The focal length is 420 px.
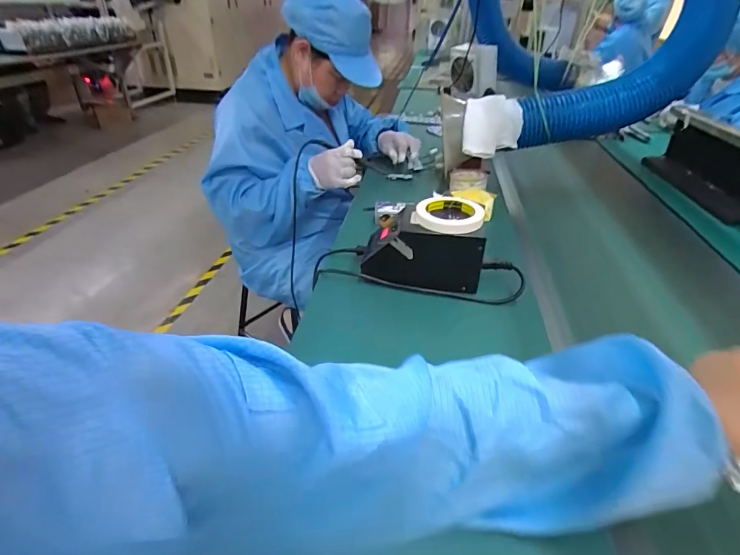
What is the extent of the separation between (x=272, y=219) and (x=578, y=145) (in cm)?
103.6

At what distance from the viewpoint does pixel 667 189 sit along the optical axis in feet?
3.328

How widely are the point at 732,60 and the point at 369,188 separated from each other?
144.4 centimetres

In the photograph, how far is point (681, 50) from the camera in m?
0.943

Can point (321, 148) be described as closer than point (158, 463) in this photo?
No

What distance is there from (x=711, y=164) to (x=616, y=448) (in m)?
1.008

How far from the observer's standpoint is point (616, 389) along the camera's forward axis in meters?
0.355

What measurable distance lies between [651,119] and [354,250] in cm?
148.7

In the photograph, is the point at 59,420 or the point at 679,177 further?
the point at 679,177

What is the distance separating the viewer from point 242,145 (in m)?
1.034

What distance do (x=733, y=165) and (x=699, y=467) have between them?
0.955 meters

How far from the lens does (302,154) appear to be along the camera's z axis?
979mm

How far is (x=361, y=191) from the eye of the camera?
108.7cm

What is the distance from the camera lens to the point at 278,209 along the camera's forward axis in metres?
1.064

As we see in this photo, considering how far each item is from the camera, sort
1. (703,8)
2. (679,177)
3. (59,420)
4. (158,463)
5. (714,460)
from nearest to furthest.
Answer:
1. (59,420)
2. (158,463)
3. (714,460)
4. (703,8)
5. (679,177)

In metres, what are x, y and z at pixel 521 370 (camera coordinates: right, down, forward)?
(0.130, 0.080, 0.358)

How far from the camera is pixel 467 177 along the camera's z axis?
0.975 metres

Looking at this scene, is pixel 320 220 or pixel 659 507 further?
pixel 320 220

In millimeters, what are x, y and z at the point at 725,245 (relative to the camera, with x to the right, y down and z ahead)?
(715, -64, 838)

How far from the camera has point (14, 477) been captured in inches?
7.47

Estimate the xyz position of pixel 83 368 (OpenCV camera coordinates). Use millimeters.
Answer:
(-146, 46, 211)

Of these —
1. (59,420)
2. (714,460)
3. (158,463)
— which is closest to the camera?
(59,420)

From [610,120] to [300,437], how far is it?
1.046 m
